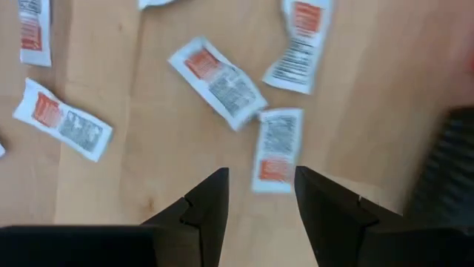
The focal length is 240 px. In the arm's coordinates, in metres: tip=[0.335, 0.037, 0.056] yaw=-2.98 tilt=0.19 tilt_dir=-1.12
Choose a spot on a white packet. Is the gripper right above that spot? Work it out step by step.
White packet: pixel (219, 81)
Spot straight below the gripper: (257, 147)
Error right in the image ~ -0.025 m
Error up in the image ~ 0.044 m
Image right, in the arm's axes = (cos(yaw), sin(yaw)) = (cos(-2.98), sin(-2.98)) = (-0.987, -0.161)
Image up, in the arm's axes = (-sin(yaw), cos(yaw)) = (0.161, -0.987)
Move = error right * image right + error up * image up = -0.025 * (-0.987, -0.161) + 0.044 * (0.161, -0.987) = (0.032, -0.039) m
Goal = tip + move = (0.335, 0.037) + (0.032, -0.039) = (0.367, -0.002) m
Length of the move = sqrt(0.032**2 + (-0.039)**2) = 0.050 m
Lined up (within 0.02 m)? 0.050 >= 0.02, so no
